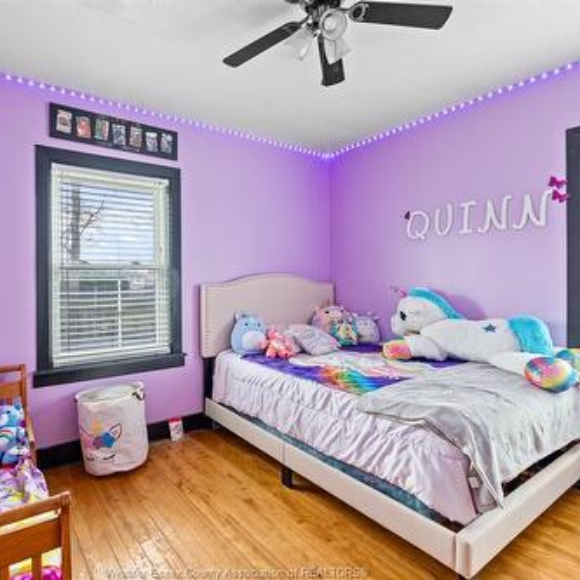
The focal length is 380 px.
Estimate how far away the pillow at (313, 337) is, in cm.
299.0
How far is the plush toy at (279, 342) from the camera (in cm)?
287.3
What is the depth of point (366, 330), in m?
3.266
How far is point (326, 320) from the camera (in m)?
3.408
